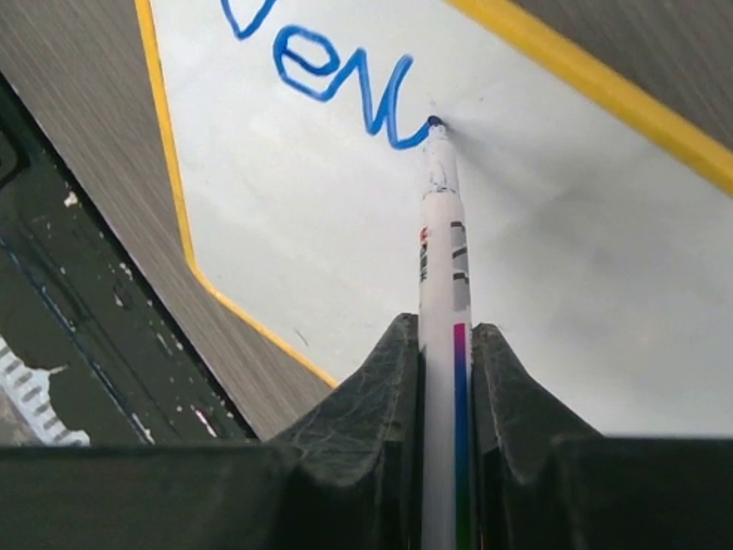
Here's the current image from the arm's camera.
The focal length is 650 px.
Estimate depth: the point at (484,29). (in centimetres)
13.4 centimetres.
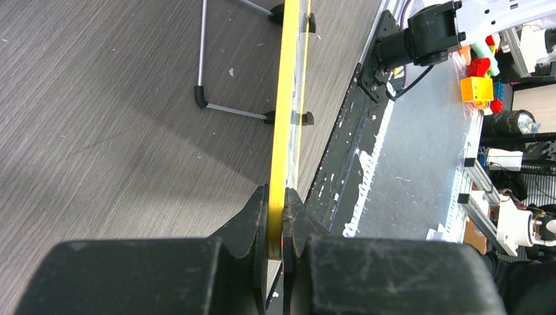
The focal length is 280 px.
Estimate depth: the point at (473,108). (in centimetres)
86.0 centimetres.
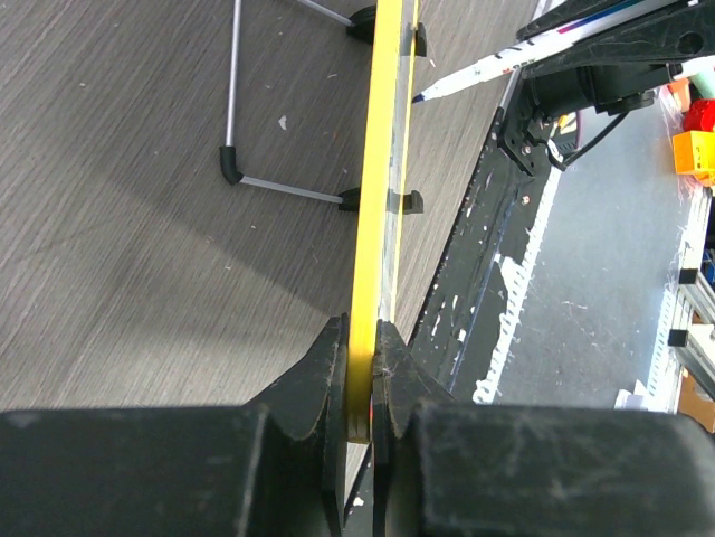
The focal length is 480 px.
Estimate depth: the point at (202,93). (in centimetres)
32.2 centimetres.
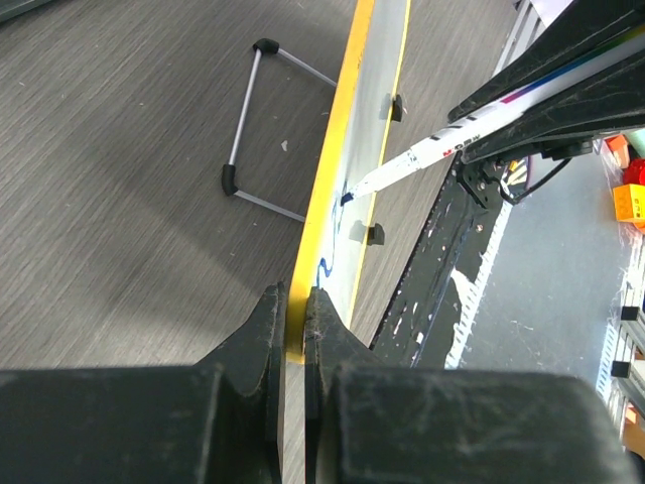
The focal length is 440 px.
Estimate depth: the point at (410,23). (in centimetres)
54.4 centimetres.
